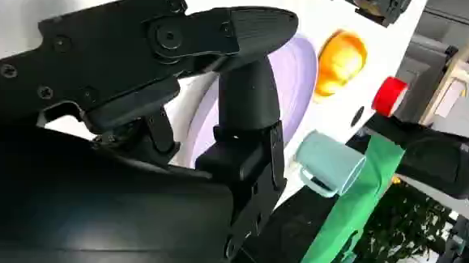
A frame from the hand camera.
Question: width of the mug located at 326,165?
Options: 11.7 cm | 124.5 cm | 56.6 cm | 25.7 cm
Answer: 11.7 cm

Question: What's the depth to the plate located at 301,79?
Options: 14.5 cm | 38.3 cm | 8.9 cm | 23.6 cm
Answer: 38.3 cm

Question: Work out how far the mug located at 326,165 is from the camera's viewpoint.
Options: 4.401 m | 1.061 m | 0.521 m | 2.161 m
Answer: 0.521 m

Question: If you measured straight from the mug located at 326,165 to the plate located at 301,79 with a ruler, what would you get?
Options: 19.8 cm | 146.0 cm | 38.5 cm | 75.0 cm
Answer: 19.8 cm

